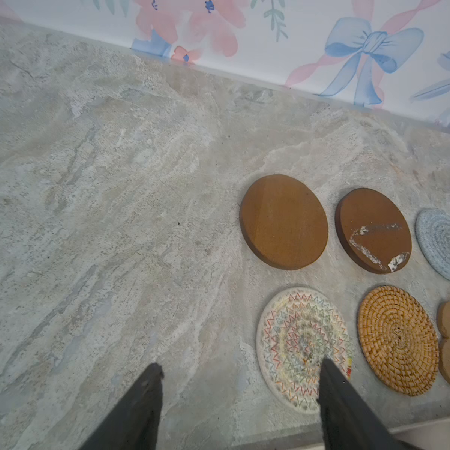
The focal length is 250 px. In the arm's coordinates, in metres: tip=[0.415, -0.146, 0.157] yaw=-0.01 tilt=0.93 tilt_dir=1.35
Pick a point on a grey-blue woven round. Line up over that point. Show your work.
Grey-blue woven round: at (449, 247)
Going straight down, the gripper lands at: (190, 366)
Gap right in the image ~ 0.354 m
Gap up in the image ~ 0.136 m
Image right, in the arm's axes = (cos(yaw), sin(yaw)) = (cos(-0.01), sin(-0.01)) = (1.000, -0.010)
Image up, in the arm's axes = (-sin(yaw), cos(yaw)) = (0.010, 1.000)
Move = gap right * image right + gap up * image up = 0.354 * (1.000, -0.010) + 0.136 * (0.010, 1.000) = (0.355, 0.132) m
Target = tip + move = (0.415, -0.146) + (0.355, 0.132) = (0.770, -0.014) m
Length of the move = sqrt(0.355**2 + 0.132**2) = 0.379 m
Lined up already (within 0.02 m)? 0.379 >= 0.02, so no
